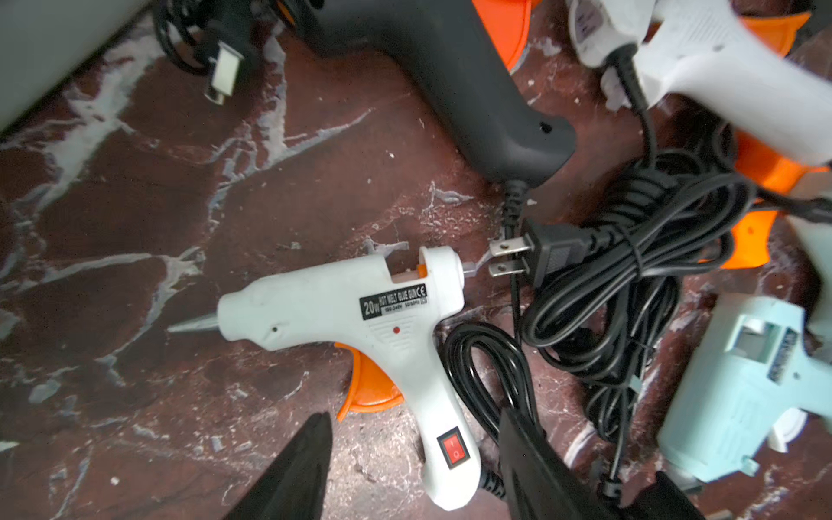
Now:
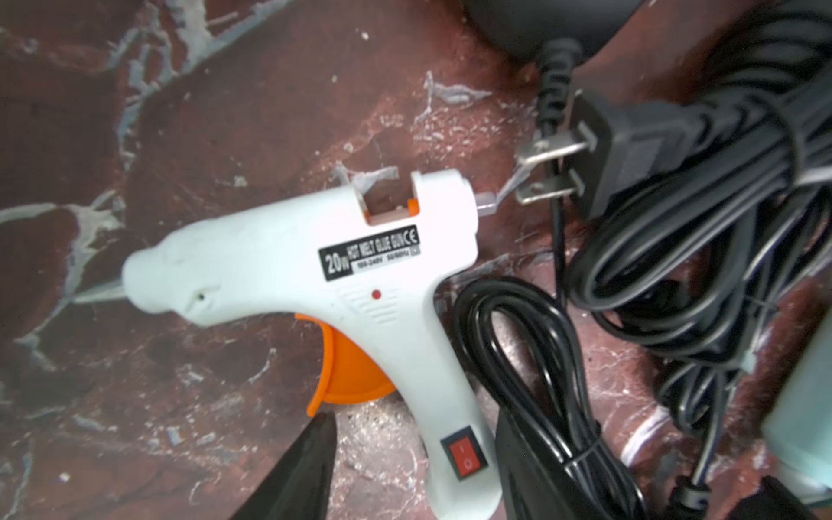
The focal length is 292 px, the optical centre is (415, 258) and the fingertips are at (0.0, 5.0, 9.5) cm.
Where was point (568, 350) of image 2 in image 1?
[523, 377]
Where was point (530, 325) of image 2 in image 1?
[497, 357]
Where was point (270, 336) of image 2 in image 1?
[305, 361]
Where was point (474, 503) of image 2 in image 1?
[459, 486]
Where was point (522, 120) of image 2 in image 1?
[493, 216]
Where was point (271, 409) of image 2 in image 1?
[299, 421]
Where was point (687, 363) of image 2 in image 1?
[602, 387]
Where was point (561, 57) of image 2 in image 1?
[516, 190]
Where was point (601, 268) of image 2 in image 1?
[540, 319]
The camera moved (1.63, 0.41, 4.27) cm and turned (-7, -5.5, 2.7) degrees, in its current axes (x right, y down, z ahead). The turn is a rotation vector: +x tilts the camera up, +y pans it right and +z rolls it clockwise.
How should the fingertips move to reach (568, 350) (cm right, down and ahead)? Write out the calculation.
Match in image 1: (523, 377)
Lens distortion: small, but non-square pixels can throw off triangulation
Depth ≈ 9.4 cm
Right of the camera ≈ 5.0 cm
Down from the camera ≈ 2.8 cm
From the fingertips = (right, down, depth) − fingertips = (5.0, 2.8, 9.4) − (0.0, 5.0, 9.5) = (5.0, -2.2, -0.1) cm
Between the fingers? no
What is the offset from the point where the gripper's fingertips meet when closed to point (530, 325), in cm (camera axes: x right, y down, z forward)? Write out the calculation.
Match in image 1: (497, 357)
Lens distortion: small
Corrected for the turn = (497, 357) rotated by (7, 5.5, -2.7) degrees = (529, 317)
Disparity in y = 317 − 325 = -8 px, too small to triangulate
Depth ≈ 9.9 cm
Right of the camera ≈ 3.9 cm
Down from the camera ≈ 2.1 cm
From the fingertips = (right, down, depth) − fingertips = (3.9, 2.1, 9.9) − (0.0, 5.0, 9.5) = (3.9, -2.9, 0.4) cm
Between the fingers? no
